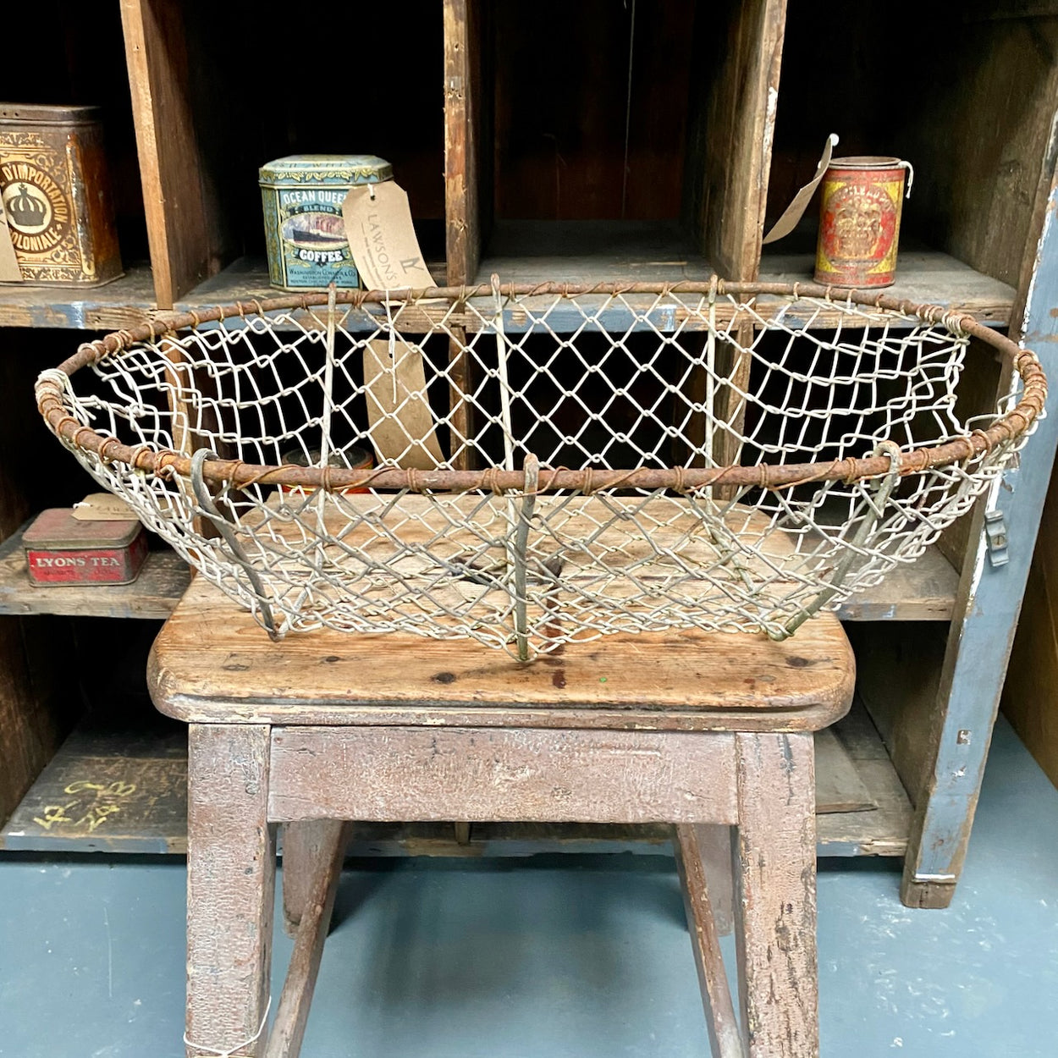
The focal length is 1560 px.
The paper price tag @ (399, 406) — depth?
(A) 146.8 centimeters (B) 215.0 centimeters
A
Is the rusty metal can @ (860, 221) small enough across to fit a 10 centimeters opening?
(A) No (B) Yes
B
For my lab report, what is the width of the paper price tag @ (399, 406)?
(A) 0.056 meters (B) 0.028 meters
A
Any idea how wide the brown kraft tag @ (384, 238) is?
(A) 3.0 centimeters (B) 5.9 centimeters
B
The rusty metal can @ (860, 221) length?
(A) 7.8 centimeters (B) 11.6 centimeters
B
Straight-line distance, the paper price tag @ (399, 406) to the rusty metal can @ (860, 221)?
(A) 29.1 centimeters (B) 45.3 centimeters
B
